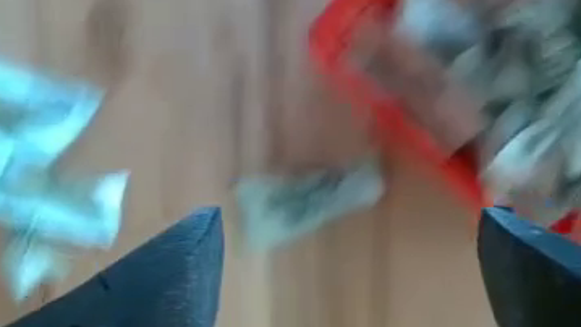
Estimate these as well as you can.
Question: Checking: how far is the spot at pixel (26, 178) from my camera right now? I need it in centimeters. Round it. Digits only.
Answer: 21

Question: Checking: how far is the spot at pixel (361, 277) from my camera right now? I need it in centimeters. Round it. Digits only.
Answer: 23

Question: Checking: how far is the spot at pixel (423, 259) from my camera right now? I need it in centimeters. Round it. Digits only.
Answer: 23

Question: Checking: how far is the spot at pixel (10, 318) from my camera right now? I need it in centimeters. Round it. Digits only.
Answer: 23

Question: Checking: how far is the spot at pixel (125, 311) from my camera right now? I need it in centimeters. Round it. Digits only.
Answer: 7

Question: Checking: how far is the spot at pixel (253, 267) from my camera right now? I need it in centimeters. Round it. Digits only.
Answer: 23

